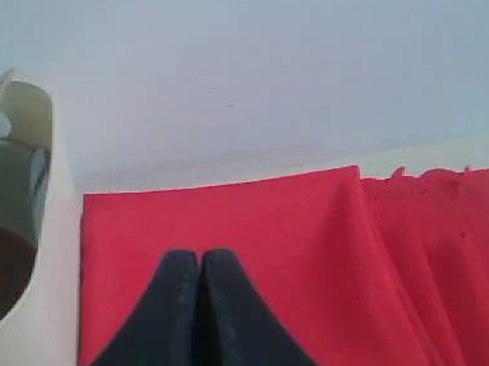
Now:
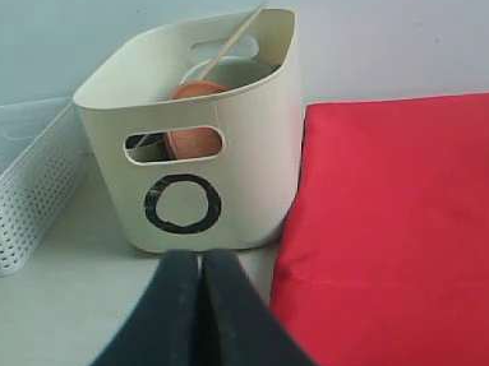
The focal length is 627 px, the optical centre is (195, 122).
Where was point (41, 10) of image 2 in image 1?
out of view
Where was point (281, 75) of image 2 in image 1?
[34, 286]
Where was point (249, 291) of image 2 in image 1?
on the gripper
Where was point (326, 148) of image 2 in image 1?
[110, 275]
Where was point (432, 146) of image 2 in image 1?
hidden
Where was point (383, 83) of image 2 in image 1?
[174, 150]
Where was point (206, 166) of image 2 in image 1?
out of view
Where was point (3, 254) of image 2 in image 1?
out of view
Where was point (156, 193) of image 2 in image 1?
out of view
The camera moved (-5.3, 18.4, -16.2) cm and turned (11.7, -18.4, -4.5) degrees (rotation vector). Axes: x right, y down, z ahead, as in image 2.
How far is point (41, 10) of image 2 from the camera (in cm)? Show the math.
Same point in image 1: out of view, so can't triangulate
Depth ≈ 71.7 cm
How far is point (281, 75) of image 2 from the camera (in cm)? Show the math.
Same point in image 1: (34, 286)
Lens distortion: small
Corrected for the turn = (34, 286) rotated by (-11.7, 18.4, 4.5) degrees = (217, 419)
Parallax in y = 419 - 75 = 344 px
Pixels from centre = 419 - 122 = 297 px
Depth = (focal length * move down - pixels from centre * move ahead) / parallax = (627 * 18.4 - 297 * (-16.2)) / 344 = (11536.8 - (-4811.4)) / 344 = 16348.2 / 344 = 47.5 cm
